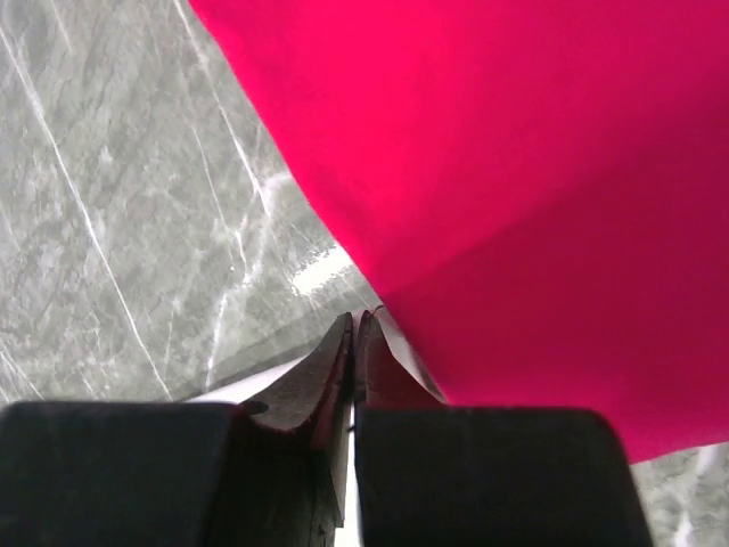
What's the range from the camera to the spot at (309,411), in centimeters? Its depth is about 7.3 centimeters.
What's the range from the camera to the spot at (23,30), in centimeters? Its depth is about 21.3 centimeters.
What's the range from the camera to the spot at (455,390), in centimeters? Its depth is about 14.4 centimeters.
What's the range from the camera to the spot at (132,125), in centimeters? Its depth is about 20.2 centimeters.
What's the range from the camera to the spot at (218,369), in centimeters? Its depth is about 22.8 centimeters.
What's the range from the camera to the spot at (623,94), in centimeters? Its depth is about 10.7 centimeters.
